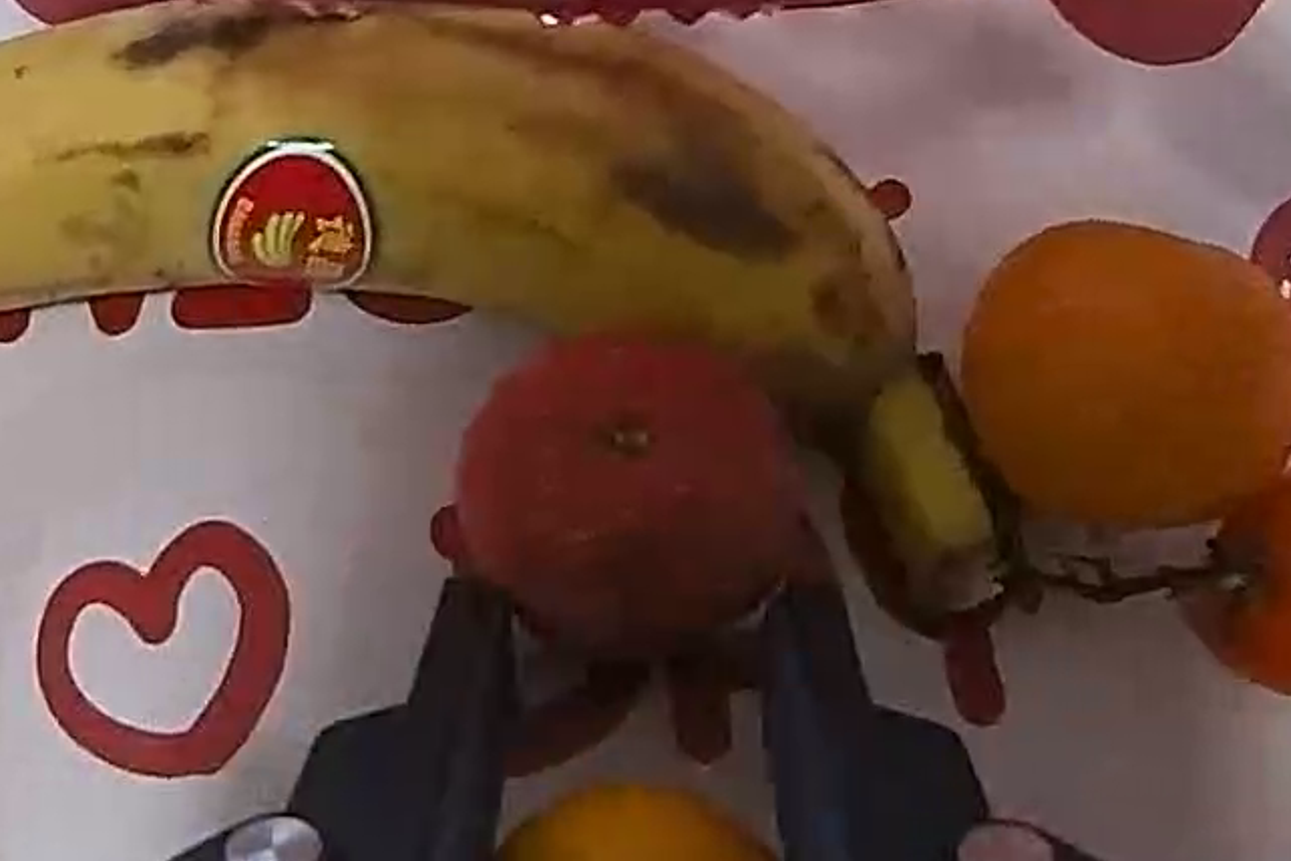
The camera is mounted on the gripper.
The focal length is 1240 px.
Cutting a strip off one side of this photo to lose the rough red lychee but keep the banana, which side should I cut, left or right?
right
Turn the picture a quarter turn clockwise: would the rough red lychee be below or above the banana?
below
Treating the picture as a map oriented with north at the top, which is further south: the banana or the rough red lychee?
the rough red lychee
